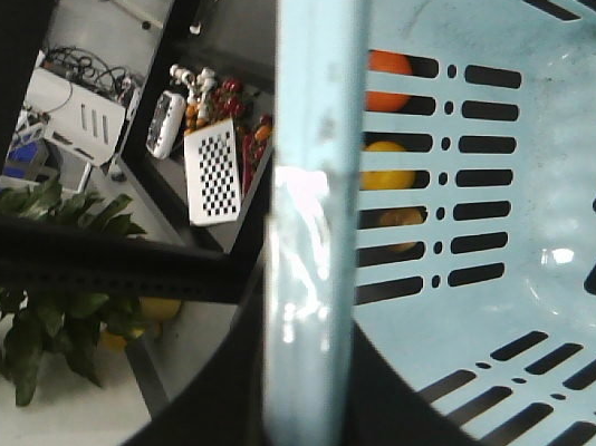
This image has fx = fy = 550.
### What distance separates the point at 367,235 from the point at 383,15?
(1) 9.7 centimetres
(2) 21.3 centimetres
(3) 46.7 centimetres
1

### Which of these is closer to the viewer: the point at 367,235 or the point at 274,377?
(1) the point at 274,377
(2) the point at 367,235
1

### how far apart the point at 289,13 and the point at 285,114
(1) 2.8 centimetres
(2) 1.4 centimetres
2

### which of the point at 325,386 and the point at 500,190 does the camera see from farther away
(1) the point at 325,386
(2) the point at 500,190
2

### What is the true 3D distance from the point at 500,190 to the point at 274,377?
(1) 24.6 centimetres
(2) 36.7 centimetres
1

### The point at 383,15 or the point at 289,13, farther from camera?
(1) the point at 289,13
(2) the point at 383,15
2

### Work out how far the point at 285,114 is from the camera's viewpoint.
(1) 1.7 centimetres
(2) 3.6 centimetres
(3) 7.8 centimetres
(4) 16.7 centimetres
3

